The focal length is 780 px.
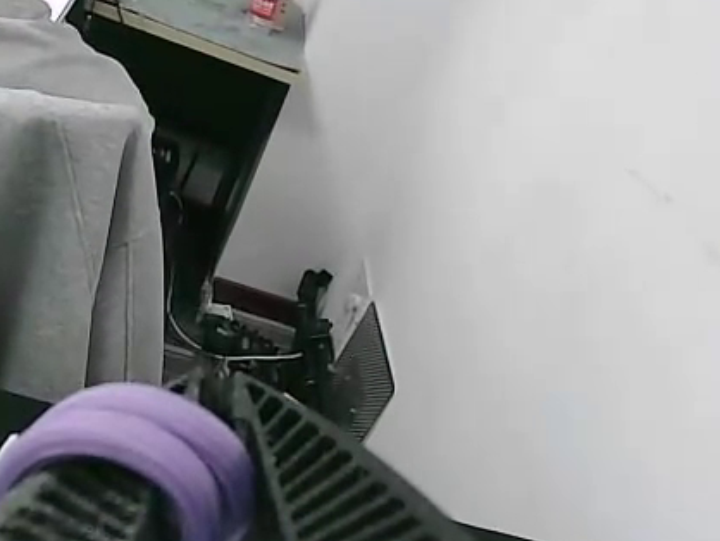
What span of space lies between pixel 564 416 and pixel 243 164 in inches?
45.14

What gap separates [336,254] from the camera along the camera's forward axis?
1942 mm

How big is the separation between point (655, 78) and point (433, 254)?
0.52 metres

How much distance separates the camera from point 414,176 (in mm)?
1595

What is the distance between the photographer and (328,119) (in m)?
1.85

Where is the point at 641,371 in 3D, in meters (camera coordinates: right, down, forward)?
(0.271, 0.097, 0.798)

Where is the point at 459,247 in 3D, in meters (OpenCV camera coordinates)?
(0.159, -0.038, 1.286)

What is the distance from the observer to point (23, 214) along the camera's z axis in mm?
601

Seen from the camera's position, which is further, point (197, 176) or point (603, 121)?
point (197, 176)

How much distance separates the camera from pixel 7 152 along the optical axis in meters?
0.56

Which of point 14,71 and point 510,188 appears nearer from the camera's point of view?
point 14,71

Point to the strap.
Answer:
[136, 455]

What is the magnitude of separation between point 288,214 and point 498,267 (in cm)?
92.3

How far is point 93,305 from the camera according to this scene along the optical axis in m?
0.66

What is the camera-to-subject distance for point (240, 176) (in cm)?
184.5

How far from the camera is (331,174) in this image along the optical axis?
1.90 m

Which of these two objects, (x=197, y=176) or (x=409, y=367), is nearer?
(x=409, y=367)

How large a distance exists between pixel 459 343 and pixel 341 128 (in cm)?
83.2
